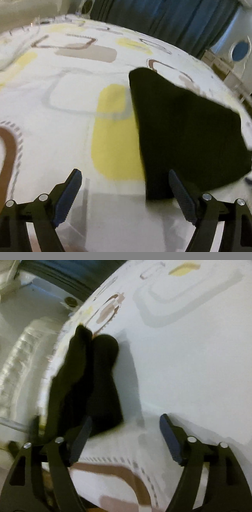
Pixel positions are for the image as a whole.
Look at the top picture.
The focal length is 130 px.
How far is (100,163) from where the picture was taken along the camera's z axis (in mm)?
157

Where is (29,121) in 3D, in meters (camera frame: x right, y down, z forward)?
(-0.140, -0.009, 0.155)

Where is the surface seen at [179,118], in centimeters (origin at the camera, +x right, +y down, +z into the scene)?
(8.7, -1.2, 20.2)

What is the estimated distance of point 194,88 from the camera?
1.573ft

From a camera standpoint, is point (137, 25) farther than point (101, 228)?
Yes

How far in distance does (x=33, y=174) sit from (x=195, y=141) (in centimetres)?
22.8

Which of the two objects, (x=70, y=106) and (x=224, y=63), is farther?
(x=224, y=63)

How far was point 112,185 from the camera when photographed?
0.470 ft

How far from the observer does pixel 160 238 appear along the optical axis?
0.366 ft

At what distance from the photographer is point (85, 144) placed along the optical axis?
0.166 m

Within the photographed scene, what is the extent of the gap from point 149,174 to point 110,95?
0.165m

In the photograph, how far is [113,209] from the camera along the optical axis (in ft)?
0.406

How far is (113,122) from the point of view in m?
0.208

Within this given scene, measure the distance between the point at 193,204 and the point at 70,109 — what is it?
0.653ft

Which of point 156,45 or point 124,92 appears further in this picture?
point 156,45

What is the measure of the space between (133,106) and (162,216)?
194mm

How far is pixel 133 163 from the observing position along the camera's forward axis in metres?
0.171
